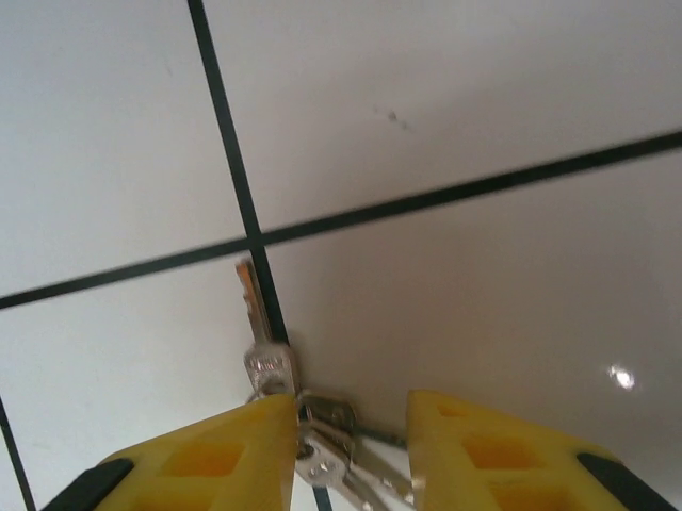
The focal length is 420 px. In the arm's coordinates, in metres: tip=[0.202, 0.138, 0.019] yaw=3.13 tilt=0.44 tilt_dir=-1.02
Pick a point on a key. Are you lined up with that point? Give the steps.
Key: pixel (268, 365)
Where the gripper would land: (360, 395)
Offset right in the image ≈ -0.024 m
Offset up in the image ≈ 0.007 m
Image right, in the arm's axes = (cos(yaw), sin(yaw)) = (cos(3.13), sin(3.13)) = (-1.000, 0.012)
Image up, in the arm's axes = (-sin(yaw), cos(yaw)) = (-0.012, -1.000)
Move = offset right × image right + offset up × image up = -0.024 × (-1.000, 0.012) + 0.007 × (-0.012, -1.000) = (0.024, -0.007) m
Target = tip + move = (0.202, 0.138) + (0.024, -0.007) = (0.226, 0.131) m
Distance to move = √(0.024² + (-0.007)²) = 0.025 m
Lined up (within 0.02 m)? 0.025 ≥ 0.02, so no
